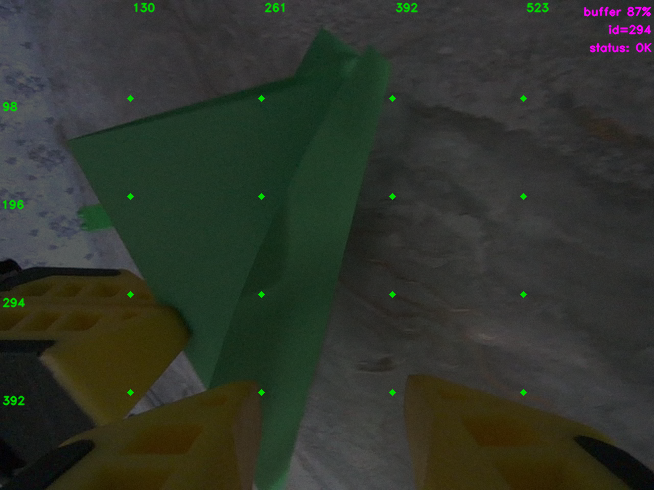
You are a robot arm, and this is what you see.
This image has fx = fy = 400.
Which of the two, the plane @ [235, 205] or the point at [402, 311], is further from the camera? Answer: Between the plane @ [235, 205] and the point at [402, 311], the object deeper in the scene is the point at [402, 311].
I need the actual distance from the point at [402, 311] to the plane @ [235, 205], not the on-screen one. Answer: Between the point at [402, 311] and the plane @ [235, 205], the distance is 0.071 m.
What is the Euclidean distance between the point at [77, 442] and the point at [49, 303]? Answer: The distance from the point at [77, 442] to the point at [49, 303] is 0.088 m.
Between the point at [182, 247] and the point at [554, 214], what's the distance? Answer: Taking depth into account, the point at [182, 247] and the point at [554, 214] are 0.099 m apart.
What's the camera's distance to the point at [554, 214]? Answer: The point at [554, 214] lies at roughly 0.093 m from the camera.
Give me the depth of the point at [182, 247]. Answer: As far as I can tell, the point at [182, 247] is 0.117 m from the camera.
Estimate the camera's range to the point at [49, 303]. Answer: The point at [49, 303] is at a depth of 0.134 m.
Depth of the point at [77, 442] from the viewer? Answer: In camera coordinates, the point at [77, 442] has a depth of 0.065 m.
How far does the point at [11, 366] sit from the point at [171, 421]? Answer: Taking depth into account, the point at [171, 421] and the point at [11, 366] are 0.073 m apart.
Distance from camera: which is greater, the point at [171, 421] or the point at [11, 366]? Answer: Between the point at [171, 421] and the point at [11, 366], the more distant from the lens is the point at [11, 366].
